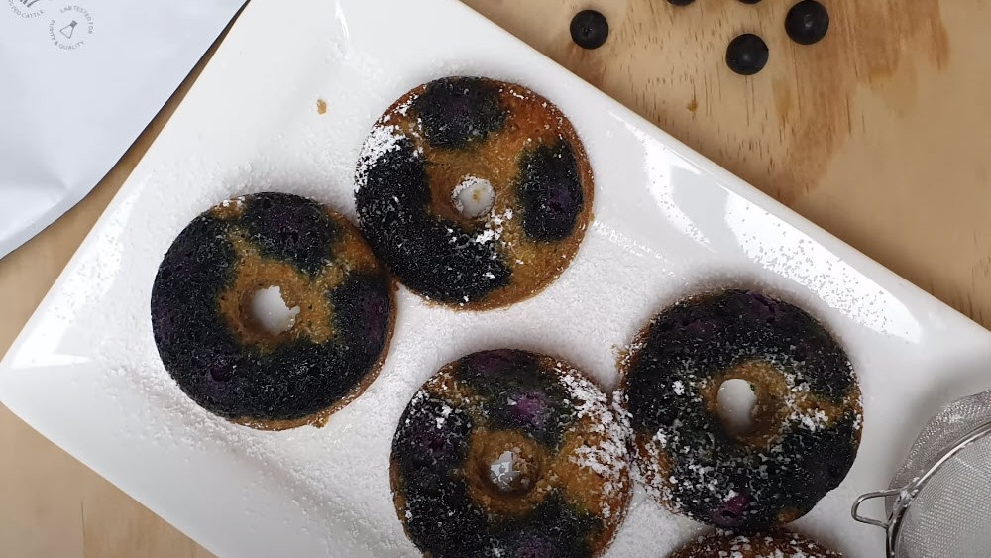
From the lens, the baked donut at (238, 337) is about 0.263 meters away.
The baked donut at (238, 337) is approximately 0.074 meters in width.
